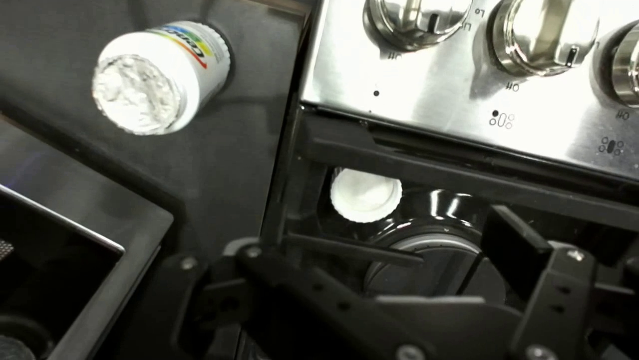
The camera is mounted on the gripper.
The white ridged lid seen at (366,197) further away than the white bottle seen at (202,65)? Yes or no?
yes
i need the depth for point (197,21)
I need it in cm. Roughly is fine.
Roughly 26cm from the viewpoint.
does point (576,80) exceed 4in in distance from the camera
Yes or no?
yes
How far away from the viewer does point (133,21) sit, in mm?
261mm or so.
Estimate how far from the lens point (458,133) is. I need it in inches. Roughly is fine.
I'd estimate 8in.
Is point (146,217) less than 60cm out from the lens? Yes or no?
yes
